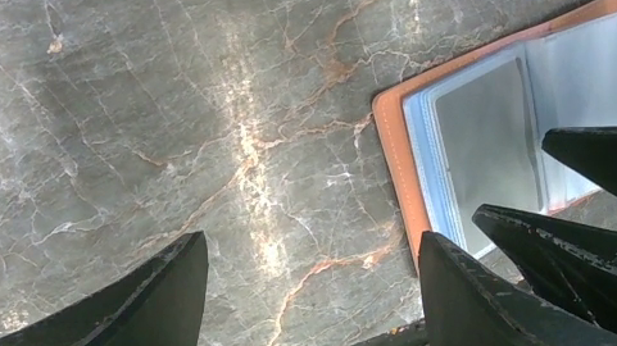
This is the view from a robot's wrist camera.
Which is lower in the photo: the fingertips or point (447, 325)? point (447, 325)
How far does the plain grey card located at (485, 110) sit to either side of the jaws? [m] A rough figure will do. 0.08 right
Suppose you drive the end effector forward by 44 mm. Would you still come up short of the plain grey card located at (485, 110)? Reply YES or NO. YES
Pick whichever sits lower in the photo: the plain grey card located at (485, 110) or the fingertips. the fingertips
